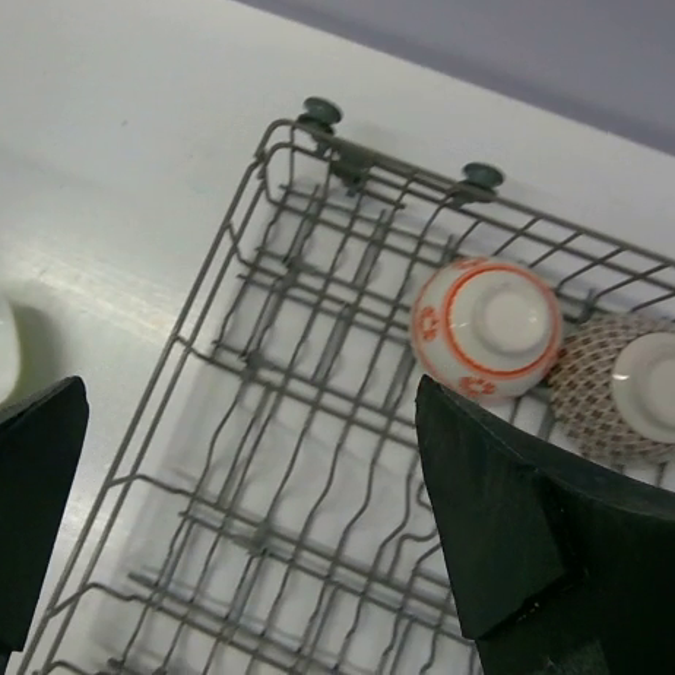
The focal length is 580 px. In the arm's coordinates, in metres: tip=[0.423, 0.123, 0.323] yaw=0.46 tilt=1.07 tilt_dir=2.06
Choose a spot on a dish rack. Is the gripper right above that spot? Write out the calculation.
Dish rack: pixel (316, 414)
Spot straight below the gripper: (288, 420)
Gap right in the image ≈ 0.021 m
Gap up in the image ≈ 0.005 m
Image right, in the arm's axes = (cos(yaw), sin(yaw)) = (cos(0.46), sin(0.46)) = (0.896, 0.444)
Image up, in the arm's axes = (-sin(yaw), cos(yaw)) = (-0.444, 0.896)
Move = gap right · image right + gap up · image up = 0.021 · (0.896, 0.444) + 0.005 · (-0.444, 0.896) = (0.017, 0.014) m
New position = tip + move = (0.423, 0.123) + (0.017, 0.014) = (0.440, 0.137) m
Length of the move = √(0.017² + 0.014²) = 0.022 m
Lined up (within 0.02 m)? 0.022 ≥ 0.02, so no
